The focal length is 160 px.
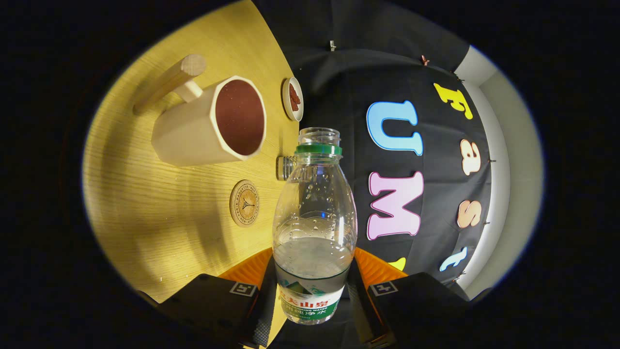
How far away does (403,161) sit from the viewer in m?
0.649

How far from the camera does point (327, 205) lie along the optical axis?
3.72 inches

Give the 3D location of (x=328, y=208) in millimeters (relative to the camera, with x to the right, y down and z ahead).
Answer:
(8, 19, 94)

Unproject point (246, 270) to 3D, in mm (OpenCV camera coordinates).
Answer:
(-49, 73, 89)

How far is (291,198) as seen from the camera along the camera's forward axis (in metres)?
0.097

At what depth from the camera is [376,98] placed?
0.674 metres

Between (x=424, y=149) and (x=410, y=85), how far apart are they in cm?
46.4

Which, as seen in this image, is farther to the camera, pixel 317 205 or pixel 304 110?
pixel 304 110

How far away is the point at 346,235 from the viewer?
0.314 ft

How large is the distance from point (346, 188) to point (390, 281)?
2.97 inches

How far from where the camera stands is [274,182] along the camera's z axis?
434 mm

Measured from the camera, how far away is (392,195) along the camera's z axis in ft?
2.137

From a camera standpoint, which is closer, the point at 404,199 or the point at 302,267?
the point at 302,267

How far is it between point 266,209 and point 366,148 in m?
0.528

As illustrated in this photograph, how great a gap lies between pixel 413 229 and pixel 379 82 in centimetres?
91.3

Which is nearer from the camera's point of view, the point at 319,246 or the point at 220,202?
the point at 319,246

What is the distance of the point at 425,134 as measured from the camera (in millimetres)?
634
